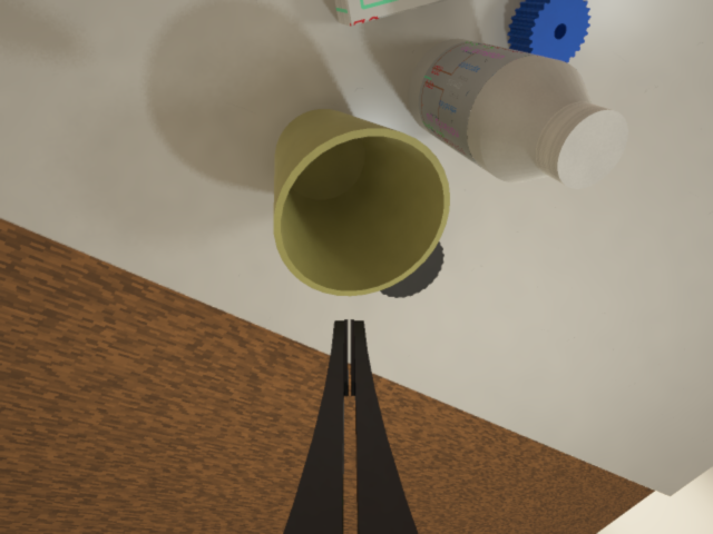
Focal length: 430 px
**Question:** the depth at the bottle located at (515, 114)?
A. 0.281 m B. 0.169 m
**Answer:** B

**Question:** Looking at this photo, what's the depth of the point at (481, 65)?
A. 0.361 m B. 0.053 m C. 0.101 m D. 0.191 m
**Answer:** D

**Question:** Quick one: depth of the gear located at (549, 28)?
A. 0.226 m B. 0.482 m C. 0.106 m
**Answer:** A

